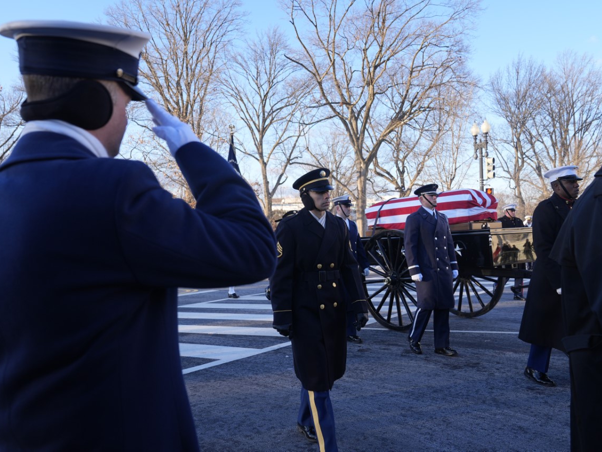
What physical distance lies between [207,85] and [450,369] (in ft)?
64.7

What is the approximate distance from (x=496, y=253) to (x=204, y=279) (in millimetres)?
6710

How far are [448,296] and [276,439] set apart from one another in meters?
3.35

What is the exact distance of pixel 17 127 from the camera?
2350 cm

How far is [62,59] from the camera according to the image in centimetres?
113

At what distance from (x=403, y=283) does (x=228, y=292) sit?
6.09 m

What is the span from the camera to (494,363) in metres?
5.84

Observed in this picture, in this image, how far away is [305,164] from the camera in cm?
3092

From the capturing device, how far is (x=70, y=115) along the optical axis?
1.15 m

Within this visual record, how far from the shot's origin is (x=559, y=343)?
4.91 metres

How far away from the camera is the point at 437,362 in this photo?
19.6 feet

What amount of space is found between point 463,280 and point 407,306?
50.3 inches

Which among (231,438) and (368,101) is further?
(368,101)

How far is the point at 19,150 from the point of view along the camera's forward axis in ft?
3.77

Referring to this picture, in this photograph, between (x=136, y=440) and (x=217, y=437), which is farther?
(x=217, y=437)

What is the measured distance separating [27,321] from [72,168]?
12.4 inches

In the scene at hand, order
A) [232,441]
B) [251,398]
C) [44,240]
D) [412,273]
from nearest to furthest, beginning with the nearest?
[44,240] < [232,441] < [251,398] < [412,273]

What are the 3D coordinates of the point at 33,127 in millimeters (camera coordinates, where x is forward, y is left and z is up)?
(1170, 586, 216)

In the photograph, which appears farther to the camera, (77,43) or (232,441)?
(232,441)

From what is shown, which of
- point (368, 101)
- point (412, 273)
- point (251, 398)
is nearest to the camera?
point (251, 398)

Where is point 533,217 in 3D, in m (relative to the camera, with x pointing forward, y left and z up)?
(5.30, -2.27, 0.08)

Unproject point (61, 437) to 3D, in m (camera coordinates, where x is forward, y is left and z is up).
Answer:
(1.08, 0.48, -0.43)

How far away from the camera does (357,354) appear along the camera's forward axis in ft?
21.2
